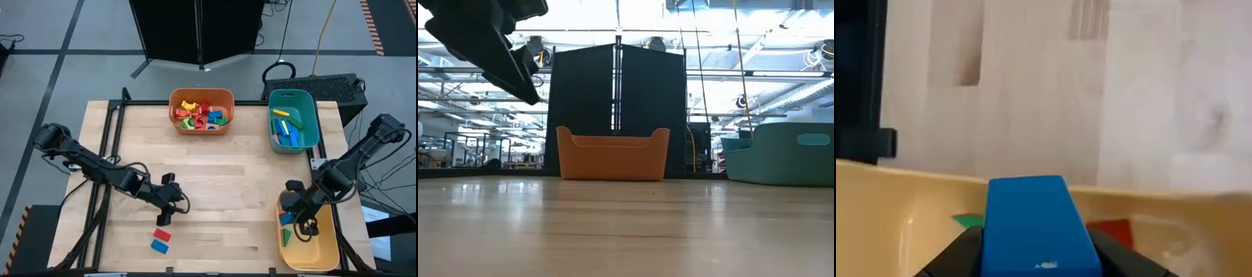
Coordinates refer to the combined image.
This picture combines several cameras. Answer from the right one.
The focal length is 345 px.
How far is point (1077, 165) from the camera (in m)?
0.25
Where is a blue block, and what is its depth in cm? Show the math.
Position in the image: (1039, 253)
Opposite edges: (982, 263), (1099, 263)
Apparent span = 1099 - 982 = 117 px
True span ~ 2.8 cm
Depth = focal length * true span / apparent span = 345 * 2.8 / 117 = 8.3 cm
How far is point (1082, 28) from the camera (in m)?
0.24
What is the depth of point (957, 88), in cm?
27.6
